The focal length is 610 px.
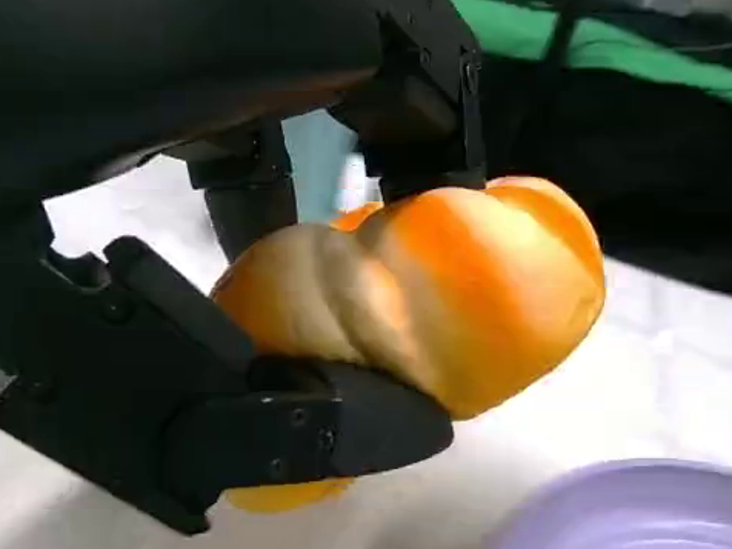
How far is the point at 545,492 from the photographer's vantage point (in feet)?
0.59

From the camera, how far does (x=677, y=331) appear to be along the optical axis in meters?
0.35

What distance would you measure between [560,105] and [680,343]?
38.9 cm

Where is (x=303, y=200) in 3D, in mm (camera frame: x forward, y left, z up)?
(312, 32, 38)

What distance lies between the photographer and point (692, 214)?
0.60m

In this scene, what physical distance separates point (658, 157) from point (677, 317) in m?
0.31

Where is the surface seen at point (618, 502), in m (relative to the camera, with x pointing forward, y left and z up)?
(0.197, -0.082, -0.074)

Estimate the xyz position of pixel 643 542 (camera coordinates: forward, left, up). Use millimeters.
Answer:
(195, -90, -87)

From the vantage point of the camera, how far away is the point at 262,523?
7.45 inches

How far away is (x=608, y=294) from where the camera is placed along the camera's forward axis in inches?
14.72

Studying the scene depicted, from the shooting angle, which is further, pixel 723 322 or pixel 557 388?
pixel 723 322

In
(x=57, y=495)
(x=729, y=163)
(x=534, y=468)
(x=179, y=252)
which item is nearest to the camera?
(x=57, y=495)

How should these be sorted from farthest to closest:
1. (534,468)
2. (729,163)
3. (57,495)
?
(729,163) > (534,468) > (57,495)

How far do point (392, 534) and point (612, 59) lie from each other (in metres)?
0.61

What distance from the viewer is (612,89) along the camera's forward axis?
630mm

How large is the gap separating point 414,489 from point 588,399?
0.352 ft

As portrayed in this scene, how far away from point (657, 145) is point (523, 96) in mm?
153

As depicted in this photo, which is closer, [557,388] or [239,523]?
[239,523]

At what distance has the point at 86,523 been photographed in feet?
0.58

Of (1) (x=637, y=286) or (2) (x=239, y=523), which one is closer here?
(2) (x=239, y=523)

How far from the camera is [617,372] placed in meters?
0.30

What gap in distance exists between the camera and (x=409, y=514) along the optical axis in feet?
0.67

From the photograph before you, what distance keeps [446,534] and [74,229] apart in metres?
0.23
